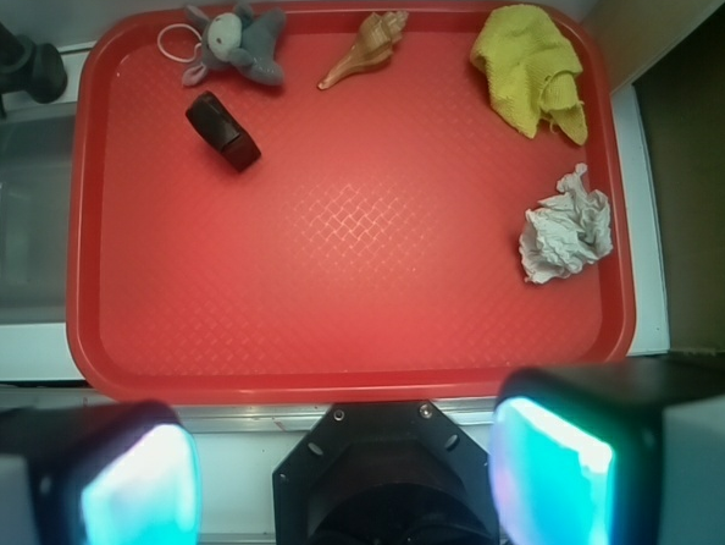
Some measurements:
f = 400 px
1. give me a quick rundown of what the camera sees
A red tray holding a small grey plush toy, a spiral seashell, a dark brown or black object, a yellow cloth and a crumpled piece of white paper, with the gripper's parts along the bottom edge.
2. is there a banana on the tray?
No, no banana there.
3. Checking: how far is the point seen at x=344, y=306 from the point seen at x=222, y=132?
That's roughly 148 mm.
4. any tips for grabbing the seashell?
Grip it gently around its thicker middle so the thin tip doesn't chip.
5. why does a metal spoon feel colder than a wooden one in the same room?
Metal conducts heat away from your hand faster than wood does.
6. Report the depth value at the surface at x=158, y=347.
Roughly 283 mm.
